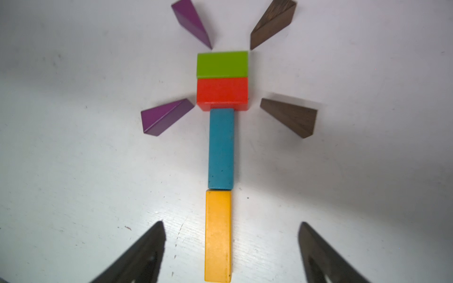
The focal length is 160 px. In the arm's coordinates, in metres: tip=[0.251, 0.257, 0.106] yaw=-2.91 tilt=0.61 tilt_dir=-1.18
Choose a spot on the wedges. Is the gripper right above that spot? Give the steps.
Wedges: at (169, 117)
Spot straight below the gripper: (237, 197)
Gap right in the image ≈ -0.082 m
Gap up in the image ≈ 0.090 m
Image right, in the arm's axes = (cos(yaw), sin(yaw)) = (cos(-2.91), sin(-2.91)) = (-0.973, -0.230)
Image up, in the arm's axes = (-sin(yaw), cos(yaw)) = (0.230, -0.973)
Move = gap right * image right + gap up * image up = -0.082 * (-0.973, -0.230) + 0.090 * (0.230, -0.973) = (0.100, -0.069) m
Goal = tip + move = (0.251, 0.257) + (0.100, -0.069) = (0.351, 0.188) m
Distance to move = sqrt(0.100^2 + (-0.069)^2) = 0.121 m
Lined up (within 0.02 m)? 0.121 >= 0.02, so no
